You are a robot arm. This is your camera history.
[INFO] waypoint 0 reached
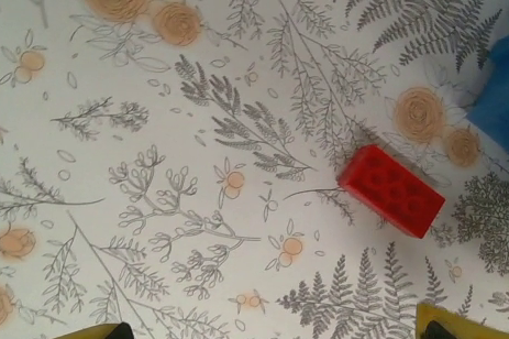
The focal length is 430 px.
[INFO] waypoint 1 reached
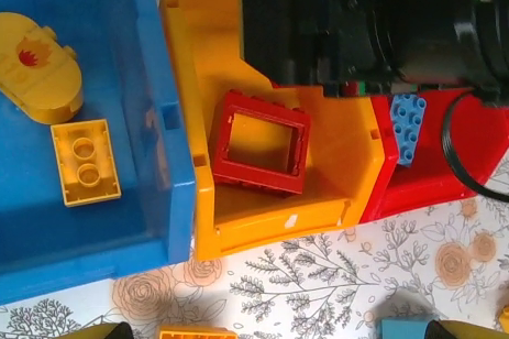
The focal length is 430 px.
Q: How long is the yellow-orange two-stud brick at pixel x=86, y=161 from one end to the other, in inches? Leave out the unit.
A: 2.0
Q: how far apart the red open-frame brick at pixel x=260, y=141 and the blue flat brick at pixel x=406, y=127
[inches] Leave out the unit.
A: 4.9
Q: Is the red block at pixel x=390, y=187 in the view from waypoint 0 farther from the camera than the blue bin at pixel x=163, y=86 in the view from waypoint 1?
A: Yes
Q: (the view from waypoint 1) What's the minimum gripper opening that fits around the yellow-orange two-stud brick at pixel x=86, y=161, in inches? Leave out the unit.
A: 1.3
